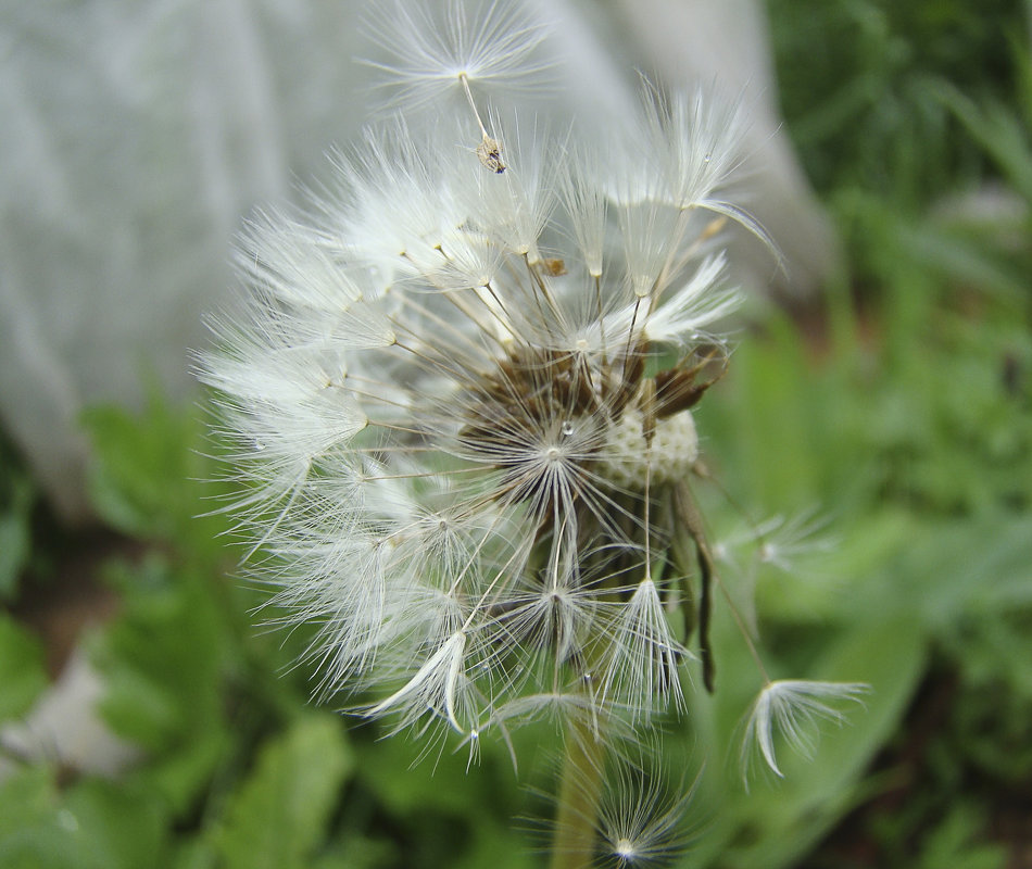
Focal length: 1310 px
What's the actual width across the dandelion at (473,428)? Roughly is fine.
Answer:
4 centimetres
Looking at this photo, what's the depth of the dandelion at (473,428)? Roughly is fine.
Answer:
9 centimetres
How far are the dandelion seed at (794,716) and the dandelion at (473,428) from each other? Roughly is fine.
Answer:
3 centimetres
